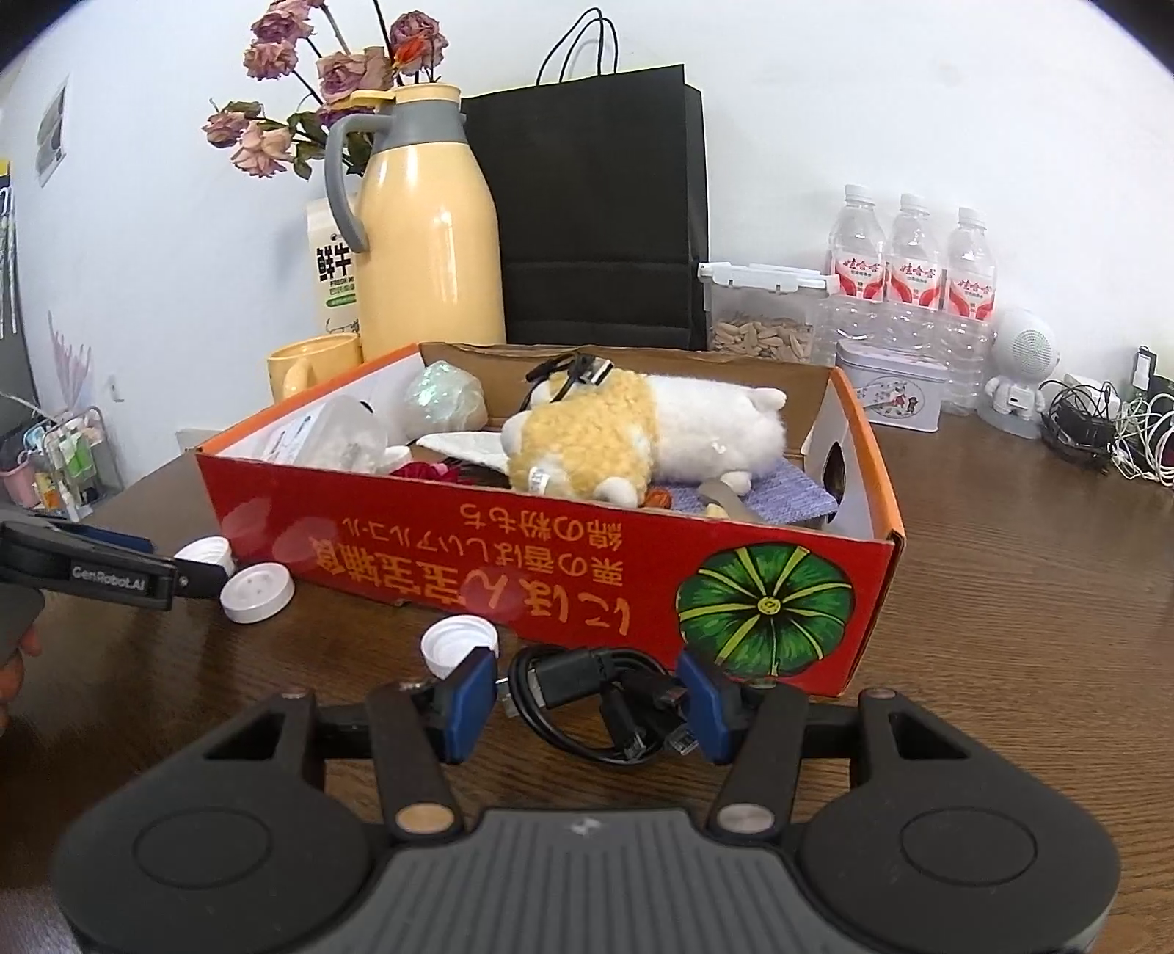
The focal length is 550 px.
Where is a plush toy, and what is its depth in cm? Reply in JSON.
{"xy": [715, 428], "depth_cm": 23.5}
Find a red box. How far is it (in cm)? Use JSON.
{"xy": [784, 604], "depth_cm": 16.8}
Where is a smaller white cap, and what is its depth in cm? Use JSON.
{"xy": [258, 591], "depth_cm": 23.5}
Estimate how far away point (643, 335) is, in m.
0.502
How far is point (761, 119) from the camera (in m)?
0.442
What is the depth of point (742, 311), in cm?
44.6
